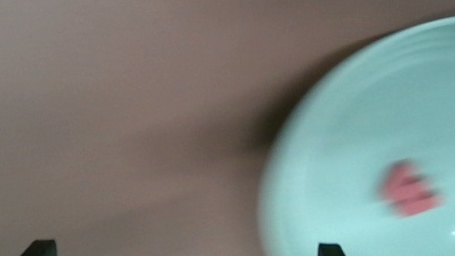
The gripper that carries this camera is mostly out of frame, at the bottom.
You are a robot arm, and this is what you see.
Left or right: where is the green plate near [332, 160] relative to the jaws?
right
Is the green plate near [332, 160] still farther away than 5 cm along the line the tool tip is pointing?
yes
